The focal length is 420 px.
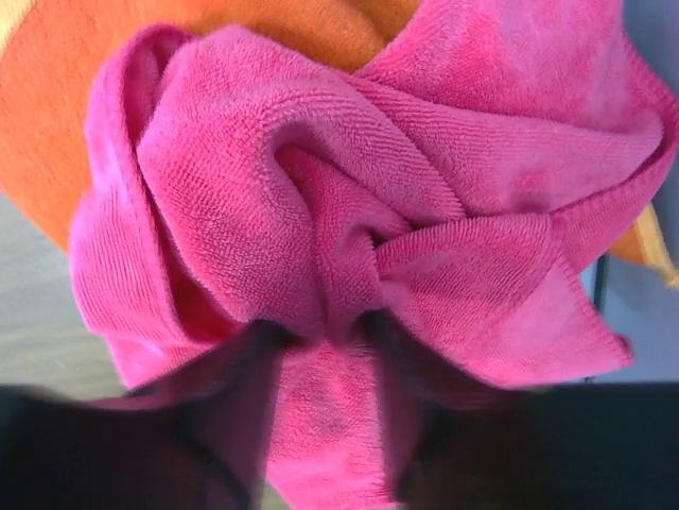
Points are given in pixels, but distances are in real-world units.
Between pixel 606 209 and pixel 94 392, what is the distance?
25.7cm

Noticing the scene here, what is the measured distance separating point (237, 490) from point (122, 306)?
6.7cm

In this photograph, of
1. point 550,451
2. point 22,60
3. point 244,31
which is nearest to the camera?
point 550,451

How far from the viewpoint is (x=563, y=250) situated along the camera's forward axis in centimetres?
14.5

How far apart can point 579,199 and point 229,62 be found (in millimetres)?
120

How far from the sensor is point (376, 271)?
0.126 metres

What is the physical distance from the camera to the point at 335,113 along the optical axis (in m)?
0.107

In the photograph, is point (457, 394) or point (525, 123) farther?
point (525, 123)

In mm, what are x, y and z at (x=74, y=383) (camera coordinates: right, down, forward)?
(-143, 67, 222)

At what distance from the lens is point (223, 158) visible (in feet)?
0.336

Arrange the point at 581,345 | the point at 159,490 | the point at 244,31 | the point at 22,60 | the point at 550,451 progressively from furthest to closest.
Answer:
1. the point at 581,345
2. the point at 22,60
3. the point at 244,31
4. the point at 159,490
5. the point at 550,451

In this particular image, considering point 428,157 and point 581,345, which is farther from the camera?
point 581,345

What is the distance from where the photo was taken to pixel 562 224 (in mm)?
143

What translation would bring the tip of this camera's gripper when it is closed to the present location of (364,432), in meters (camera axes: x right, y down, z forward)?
(0.014, 0.044, 0.003)

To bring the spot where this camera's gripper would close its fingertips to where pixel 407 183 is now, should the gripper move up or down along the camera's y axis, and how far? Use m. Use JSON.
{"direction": "up", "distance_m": 0.041}

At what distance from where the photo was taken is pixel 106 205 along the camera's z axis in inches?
4.50

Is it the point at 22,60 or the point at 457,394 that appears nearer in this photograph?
the point at 457,394

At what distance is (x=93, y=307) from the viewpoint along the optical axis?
123mm

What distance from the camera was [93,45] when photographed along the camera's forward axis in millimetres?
135

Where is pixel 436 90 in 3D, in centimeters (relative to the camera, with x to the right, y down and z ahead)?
(2.8, -5.0, 12.5)

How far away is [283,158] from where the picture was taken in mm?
113

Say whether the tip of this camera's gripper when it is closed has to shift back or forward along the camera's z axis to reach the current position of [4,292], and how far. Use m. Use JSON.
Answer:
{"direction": "forward", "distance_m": 0.043}

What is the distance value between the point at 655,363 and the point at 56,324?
0.976 ft

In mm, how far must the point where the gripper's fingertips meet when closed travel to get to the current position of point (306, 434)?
45

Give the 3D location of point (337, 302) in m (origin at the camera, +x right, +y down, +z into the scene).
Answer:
(-0.001, 0.013, 0.127)

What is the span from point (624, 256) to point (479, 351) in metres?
0.084

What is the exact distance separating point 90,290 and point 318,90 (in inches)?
3.38
